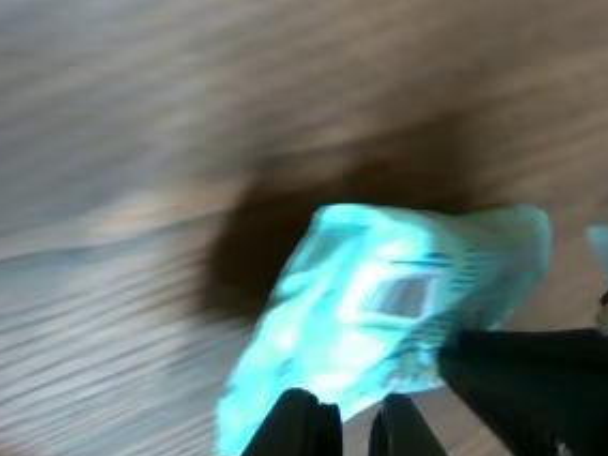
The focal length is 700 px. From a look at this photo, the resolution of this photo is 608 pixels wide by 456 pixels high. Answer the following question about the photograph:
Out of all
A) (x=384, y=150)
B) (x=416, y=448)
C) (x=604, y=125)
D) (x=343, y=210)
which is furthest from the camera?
(x=604, y=125)

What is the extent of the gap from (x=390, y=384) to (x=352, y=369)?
22mm

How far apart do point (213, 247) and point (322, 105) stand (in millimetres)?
52

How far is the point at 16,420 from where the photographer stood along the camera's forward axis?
0.20 m

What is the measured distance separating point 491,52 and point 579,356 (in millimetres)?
100

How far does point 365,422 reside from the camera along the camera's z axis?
273 millimetres

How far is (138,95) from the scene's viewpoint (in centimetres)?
17.7

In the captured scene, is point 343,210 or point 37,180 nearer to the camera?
point 37,180

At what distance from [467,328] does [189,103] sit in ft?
0.41

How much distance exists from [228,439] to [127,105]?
0.11 metres

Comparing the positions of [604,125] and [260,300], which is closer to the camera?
[260,300]

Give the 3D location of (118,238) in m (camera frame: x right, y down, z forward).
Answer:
(-0.050, 0.003, 0.192)

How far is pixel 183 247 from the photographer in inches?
7.98

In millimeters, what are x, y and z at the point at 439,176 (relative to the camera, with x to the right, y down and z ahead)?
(47, -18, 237)

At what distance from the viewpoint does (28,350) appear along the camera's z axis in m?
0.19

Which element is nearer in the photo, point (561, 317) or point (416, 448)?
point (416, 448)

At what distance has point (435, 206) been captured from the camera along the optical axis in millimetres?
242

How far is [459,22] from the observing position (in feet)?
0.70

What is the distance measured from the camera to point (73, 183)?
7.08 inches

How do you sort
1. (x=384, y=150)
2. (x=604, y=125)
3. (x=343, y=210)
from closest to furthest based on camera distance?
(x=343, y=210) → (x=384, y=150) → (x=604, y=125)

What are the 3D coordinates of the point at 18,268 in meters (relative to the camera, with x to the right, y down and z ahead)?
(-0.073, 0.010, 0.183)

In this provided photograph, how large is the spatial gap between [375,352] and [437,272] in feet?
0.10

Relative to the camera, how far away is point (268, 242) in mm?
216
